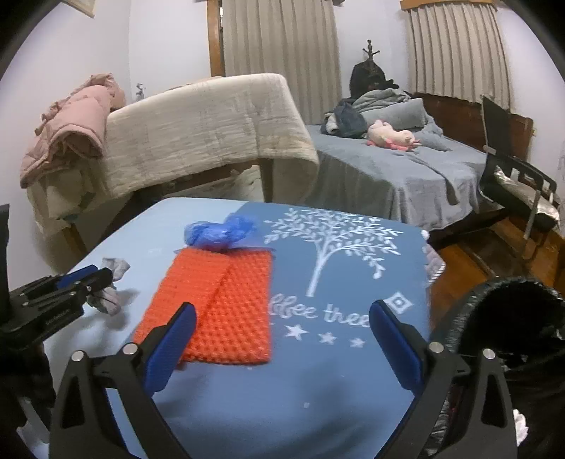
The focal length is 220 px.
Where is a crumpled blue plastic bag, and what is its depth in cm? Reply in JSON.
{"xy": [219, 231], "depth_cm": 25.4}
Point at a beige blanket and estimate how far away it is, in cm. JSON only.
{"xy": [205, 131], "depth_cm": 53.3}
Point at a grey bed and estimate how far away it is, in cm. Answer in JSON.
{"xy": [399, 170], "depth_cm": 71.6}
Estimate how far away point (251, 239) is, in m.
0.269
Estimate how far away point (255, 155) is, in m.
0.623
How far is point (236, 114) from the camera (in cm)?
53.6
